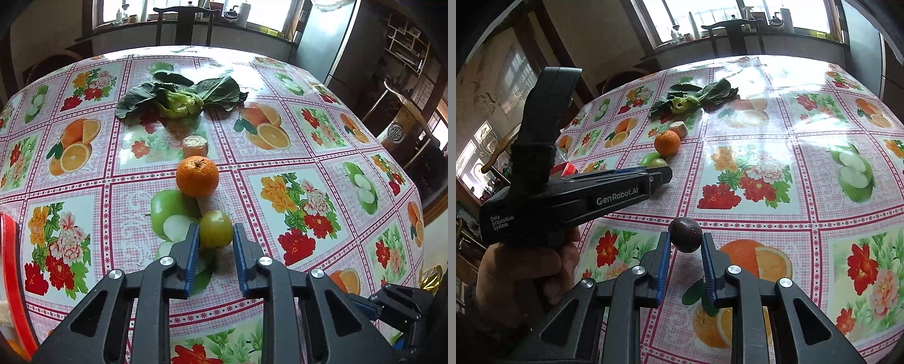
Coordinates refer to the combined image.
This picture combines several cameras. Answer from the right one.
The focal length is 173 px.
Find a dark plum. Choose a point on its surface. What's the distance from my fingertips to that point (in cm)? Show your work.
Where the fingertips would meet: pixel (685, 240), depth ≈ 12.9 cm
Dark plum: pixel (685, 235), depth ≈ 11.5 cm
Ahead = object depth - fingertip depth = 11.5 - 12.9 = -1.4 cm
Right of the fingertips ≈ -0.1 cm
Down from the fingertips ≈ -0.8 cm
Straight-line distance = √(ahead² + right² + down²) = √((-1.4)² + (-0.1)² + (-0.8)²) = 1.6 cm
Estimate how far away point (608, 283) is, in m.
0.07
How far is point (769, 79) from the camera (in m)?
0.25
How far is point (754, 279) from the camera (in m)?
0.07
